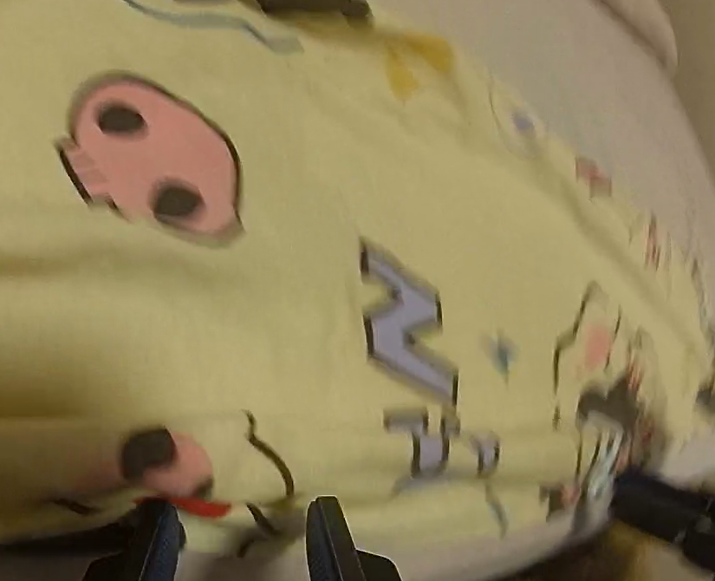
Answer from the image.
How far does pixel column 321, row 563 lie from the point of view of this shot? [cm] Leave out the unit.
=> 9.0
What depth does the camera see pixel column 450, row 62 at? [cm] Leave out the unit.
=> 20.8
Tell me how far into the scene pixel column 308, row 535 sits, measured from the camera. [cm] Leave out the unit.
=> 10.5
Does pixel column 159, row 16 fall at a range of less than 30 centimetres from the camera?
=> Yep
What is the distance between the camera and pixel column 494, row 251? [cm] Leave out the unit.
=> 22.9
